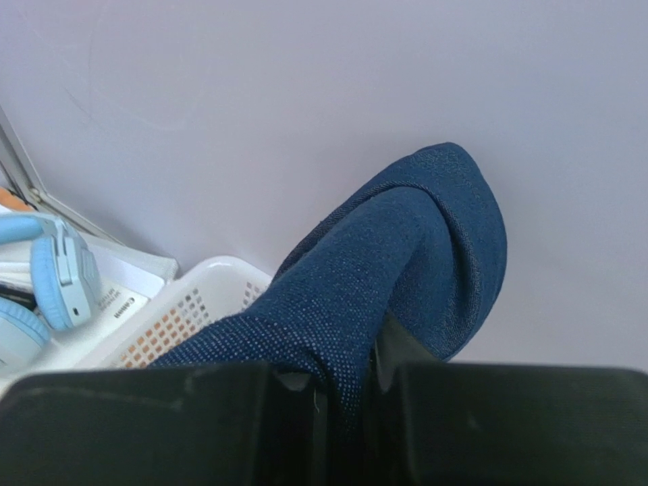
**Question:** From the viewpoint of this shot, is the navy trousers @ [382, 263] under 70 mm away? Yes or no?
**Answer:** no

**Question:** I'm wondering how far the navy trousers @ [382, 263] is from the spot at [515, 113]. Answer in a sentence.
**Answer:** That's roughly 161 mm.

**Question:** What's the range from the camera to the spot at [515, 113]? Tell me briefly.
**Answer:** Looks like 225 mm.

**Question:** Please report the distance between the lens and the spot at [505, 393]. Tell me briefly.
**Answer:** Depth: 32 mm.

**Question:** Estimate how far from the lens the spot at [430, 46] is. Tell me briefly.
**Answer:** Looks like 229 mm.

